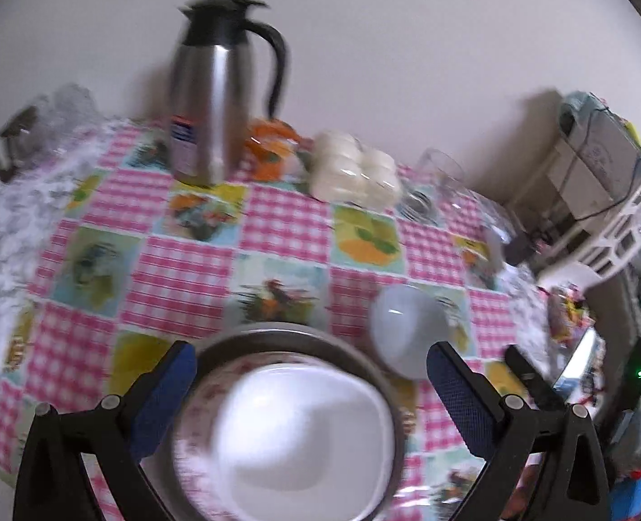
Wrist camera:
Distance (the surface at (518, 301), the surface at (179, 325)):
23.3 in.
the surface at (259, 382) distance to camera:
6.1 in.
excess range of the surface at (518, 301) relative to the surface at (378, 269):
2.7 in.
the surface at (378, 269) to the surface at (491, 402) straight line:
12.8 in.
